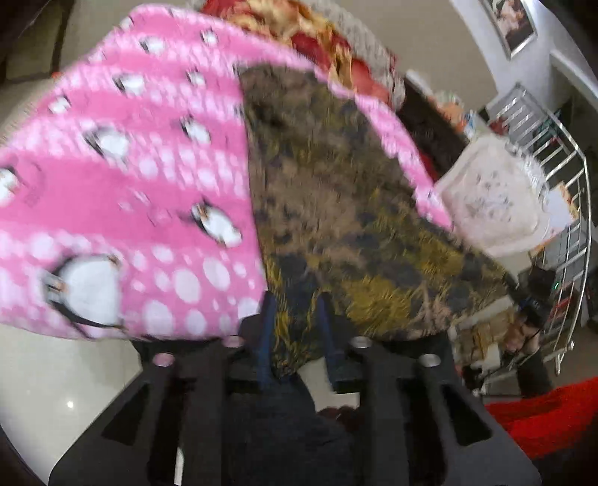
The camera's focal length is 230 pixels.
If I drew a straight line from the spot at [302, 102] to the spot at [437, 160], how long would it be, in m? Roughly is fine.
Best guess: 1.17 metres.
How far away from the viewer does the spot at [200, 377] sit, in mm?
I'd say 60 millimetres.
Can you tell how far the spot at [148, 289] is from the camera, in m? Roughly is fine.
0.12 metres from the camera.
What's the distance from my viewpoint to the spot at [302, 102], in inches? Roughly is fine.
Approximately 15 inches.
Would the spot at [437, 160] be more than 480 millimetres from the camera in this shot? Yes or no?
Yes
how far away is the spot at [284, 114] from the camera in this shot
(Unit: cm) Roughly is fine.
The depth is 33 centimetres.
